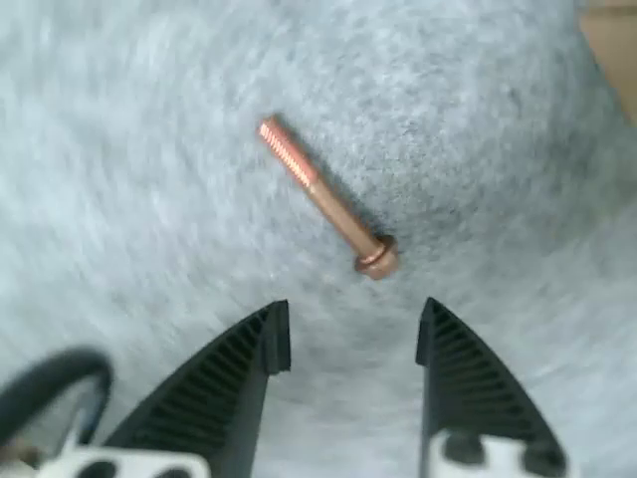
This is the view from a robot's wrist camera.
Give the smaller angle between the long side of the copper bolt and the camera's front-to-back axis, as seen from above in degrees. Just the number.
40
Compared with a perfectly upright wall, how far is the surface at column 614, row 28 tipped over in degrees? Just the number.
2
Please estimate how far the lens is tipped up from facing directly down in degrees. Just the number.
25
